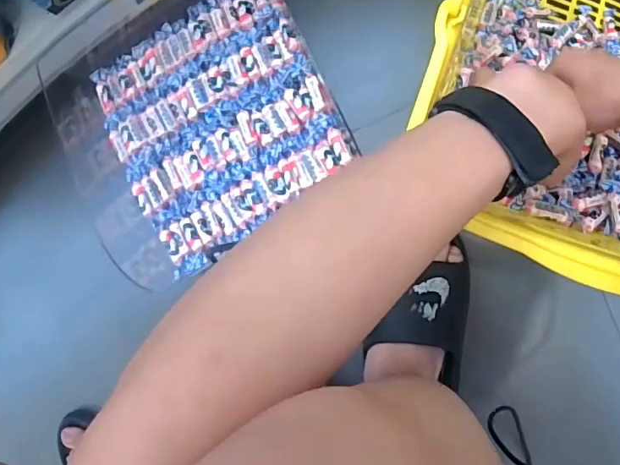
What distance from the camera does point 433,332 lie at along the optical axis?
49.0cm

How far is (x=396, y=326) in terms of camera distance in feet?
1.598

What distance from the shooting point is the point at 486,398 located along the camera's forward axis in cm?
55.5

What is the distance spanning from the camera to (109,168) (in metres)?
0.563

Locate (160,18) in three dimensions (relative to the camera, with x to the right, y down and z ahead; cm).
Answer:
(-18.7, -24.7, 55.3)

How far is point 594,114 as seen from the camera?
32.3cm

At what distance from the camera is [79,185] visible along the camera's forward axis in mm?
558

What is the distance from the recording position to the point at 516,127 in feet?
0.751

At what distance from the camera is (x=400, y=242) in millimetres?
205

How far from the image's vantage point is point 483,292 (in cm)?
54.9
